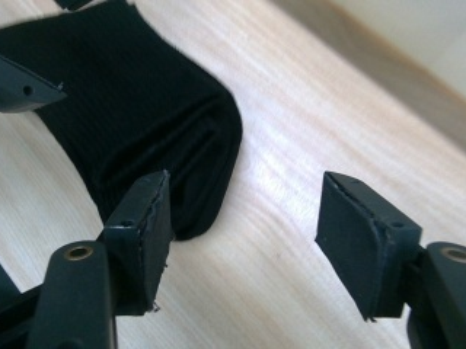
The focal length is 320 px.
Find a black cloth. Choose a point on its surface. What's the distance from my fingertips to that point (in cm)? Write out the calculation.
Where the fingertips would meet: at (242, 192), depth ≈ 11.2 cm
Black cloth: at (144, 119), depth ≈ 17.6 cm
Forward = object depth - fingertip depth = 17.6 - 11.2 = 6.4 cm
Right of the fingertips ≈ -4.9 cm
Down from the fingertips ≈ -3.7 cm
Straight-line distance = sqrt(forward^2 + right^2 + down^2) = sqrt(6.4^2 + (-4.9)^2 + (-3.7)^2) = 8.9 cm
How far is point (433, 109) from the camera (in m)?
0.167
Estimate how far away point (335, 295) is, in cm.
15.1
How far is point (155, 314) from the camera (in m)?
0.157
